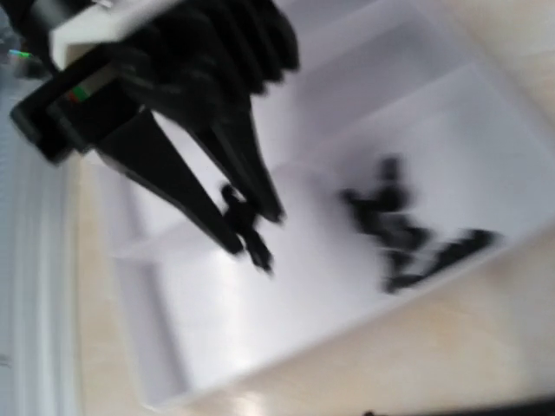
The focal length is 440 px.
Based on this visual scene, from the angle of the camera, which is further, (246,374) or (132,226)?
(132,226)

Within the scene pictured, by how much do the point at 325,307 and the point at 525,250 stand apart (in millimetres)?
117

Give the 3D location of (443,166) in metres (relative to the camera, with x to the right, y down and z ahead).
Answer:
(0.102, -0.025, 0.255)

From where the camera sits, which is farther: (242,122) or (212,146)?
(212,146)

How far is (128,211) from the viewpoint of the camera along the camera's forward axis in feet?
1.068

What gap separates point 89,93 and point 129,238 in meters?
0.183

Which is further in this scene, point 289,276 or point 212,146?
point 289,276

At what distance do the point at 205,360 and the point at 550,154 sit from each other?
24.4cm

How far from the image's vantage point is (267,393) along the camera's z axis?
24.7 cm

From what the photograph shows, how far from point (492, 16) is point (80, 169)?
35.8cm

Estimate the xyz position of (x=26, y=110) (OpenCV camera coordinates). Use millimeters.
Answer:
(-85, -34, 139)

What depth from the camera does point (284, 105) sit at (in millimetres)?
315

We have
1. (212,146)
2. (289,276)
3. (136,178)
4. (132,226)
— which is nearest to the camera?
(136,178)

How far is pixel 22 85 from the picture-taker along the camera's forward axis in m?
0.471

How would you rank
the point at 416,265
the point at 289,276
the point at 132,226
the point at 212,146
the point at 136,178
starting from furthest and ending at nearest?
1. the point at 132,226
2. the point at 289,276
3. the point at 416,265
4. the point at 212,146
5. the point at 136,178

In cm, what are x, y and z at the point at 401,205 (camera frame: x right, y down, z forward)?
(7.5, -0.2, 25.4)

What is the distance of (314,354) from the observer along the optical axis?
0.245m

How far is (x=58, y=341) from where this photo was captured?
31.8 cm

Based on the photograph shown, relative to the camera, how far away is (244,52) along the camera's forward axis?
8.8 cm

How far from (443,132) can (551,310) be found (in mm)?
123

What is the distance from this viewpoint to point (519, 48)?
266 millimetres

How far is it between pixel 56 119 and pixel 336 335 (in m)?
0.182

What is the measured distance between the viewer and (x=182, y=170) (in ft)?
0.537
